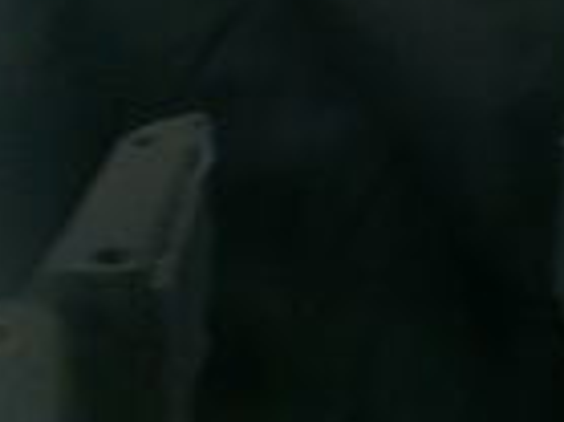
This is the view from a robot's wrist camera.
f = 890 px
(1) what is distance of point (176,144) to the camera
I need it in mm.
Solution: Close to 100 millimeters.
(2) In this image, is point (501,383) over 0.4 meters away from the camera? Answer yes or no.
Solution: no
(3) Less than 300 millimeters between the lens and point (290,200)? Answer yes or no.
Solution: yes
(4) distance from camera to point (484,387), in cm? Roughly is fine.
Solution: Roughly 17 centimeters.
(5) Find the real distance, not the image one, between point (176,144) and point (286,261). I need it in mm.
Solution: They're about 89 millimeters apart.
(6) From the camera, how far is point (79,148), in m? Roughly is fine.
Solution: Estimated at 0.20 meters.
